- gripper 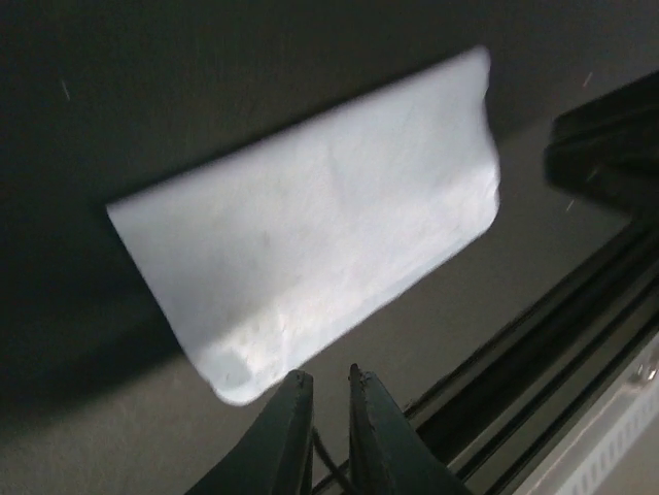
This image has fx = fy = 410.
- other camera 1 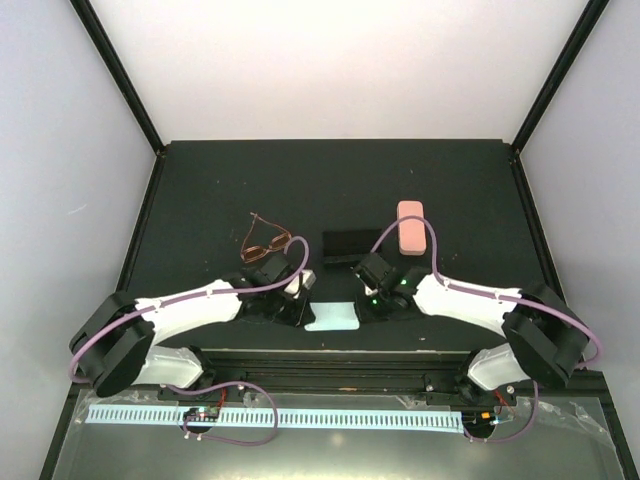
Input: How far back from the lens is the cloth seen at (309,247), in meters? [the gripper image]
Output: 0.131 m
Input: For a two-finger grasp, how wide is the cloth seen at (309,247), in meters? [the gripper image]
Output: 0.071 m
